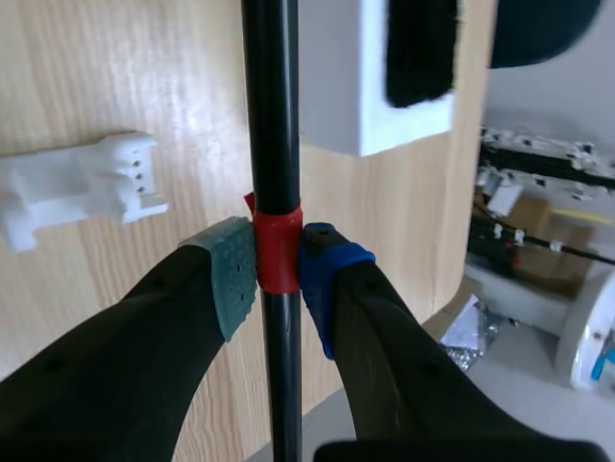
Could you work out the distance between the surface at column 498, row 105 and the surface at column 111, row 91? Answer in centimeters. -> That's roughly 178.2 centimeters.
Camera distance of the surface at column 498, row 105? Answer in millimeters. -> The surface at column 498, row 105 sits about 1703 millimeters away.
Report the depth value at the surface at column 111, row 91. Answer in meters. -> The depth is 0.235 meters.
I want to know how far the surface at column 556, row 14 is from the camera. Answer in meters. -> About 0.497 meters.
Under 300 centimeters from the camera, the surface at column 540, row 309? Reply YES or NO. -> YES
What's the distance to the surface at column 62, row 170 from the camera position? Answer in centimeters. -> I'd say 21.8 centimeters.
